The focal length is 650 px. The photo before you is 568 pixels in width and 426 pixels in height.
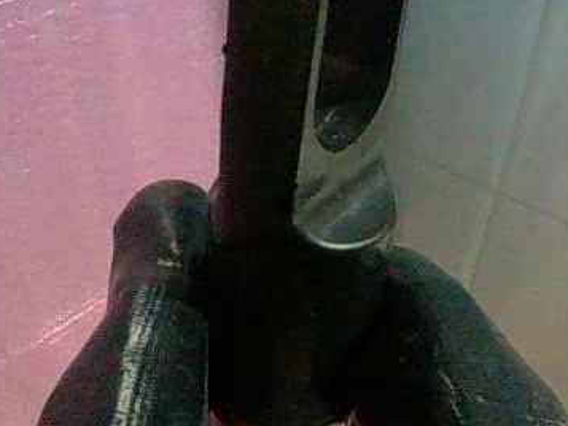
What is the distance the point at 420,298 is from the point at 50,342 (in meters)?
0.26

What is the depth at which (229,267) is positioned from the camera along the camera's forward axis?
0.07 m

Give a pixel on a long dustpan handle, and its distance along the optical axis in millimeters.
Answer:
[282, 81], 60 millimeters

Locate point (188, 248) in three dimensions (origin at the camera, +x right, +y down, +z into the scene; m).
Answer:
(-0.012, 0.004, 0.080)

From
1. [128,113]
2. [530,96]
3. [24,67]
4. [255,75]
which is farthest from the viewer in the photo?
[530,96]

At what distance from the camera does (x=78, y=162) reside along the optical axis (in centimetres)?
27.1

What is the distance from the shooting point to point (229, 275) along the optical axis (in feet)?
0.24

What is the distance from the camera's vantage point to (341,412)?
0.09 meters

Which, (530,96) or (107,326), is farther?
(530,96)

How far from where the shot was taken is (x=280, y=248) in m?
0.07

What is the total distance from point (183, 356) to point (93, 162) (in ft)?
0.74

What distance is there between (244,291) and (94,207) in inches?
9.03

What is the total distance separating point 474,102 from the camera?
19.75 inches

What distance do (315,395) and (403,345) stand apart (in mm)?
15

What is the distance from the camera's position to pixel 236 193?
0.07 meters

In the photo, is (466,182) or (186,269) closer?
(186,269)

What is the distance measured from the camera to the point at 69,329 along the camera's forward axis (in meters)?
0.30

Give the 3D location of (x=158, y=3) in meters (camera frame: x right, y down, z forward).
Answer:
(-0.054, -0.089, 0.273)
